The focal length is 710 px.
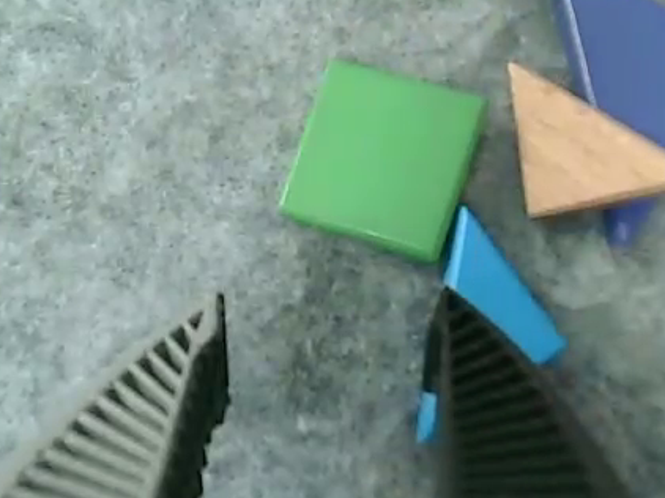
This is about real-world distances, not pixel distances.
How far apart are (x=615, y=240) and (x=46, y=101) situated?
118mm

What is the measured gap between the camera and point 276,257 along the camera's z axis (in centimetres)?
14.2

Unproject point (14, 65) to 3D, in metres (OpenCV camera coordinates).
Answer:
(-0.069, -0.040, 0.150)

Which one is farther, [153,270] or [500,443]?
[153,270]

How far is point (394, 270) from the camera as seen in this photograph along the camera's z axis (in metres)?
0.142

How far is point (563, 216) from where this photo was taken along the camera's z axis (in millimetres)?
142

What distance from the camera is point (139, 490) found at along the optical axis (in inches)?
3.32

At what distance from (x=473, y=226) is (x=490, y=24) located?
0.152ft

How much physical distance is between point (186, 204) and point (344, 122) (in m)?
0.036

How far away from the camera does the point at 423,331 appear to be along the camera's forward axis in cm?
13.9

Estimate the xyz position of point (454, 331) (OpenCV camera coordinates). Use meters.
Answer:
(0.019, 0.013, 0.115)

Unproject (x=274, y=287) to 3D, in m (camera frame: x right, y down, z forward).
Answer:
(-0.011, 0.008, 0.141)

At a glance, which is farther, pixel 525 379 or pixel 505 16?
pixel 505 16

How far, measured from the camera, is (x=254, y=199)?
0.474ft

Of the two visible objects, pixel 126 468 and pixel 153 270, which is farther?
pixel 153 270

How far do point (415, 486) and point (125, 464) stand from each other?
64mm

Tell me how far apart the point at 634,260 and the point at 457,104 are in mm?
45

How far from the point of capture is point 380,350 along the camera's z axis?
0.457 ft

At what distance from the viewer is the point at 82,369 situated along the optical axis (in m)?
0.139

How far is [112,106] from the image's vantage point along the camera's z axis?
0.487ft

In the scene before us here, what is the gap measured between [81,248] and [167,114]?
0.108 ft
